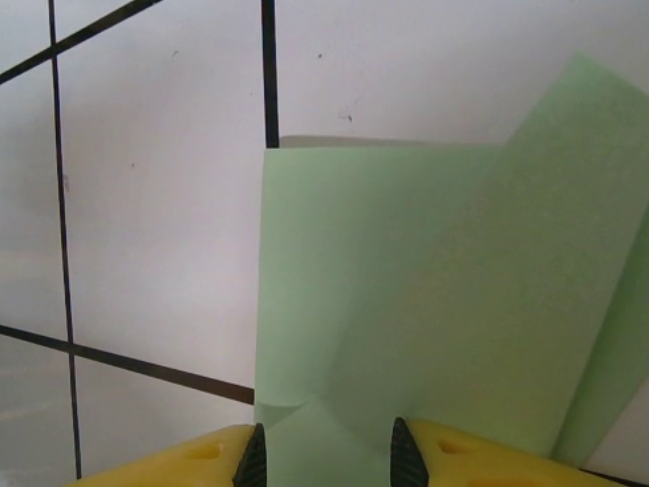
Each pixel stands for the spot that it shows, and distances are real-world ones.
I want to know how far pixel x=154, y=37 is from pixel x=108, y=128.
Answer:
Around 3 centimetres
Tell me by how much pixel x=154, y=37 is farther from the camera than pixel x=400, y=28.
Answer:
Around 5 centimetres
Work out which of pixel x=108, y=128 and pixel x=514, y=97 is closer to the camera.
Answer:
Pixel x=514, y=97
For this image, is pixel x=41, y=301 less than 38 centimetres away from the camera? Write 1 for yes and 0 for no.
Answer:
1
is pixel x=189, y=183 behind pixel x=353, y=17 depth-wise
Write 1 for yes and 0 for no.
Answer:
1
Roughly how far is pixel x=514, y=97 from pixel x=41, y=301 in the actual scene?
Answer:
Around 18 centimetres
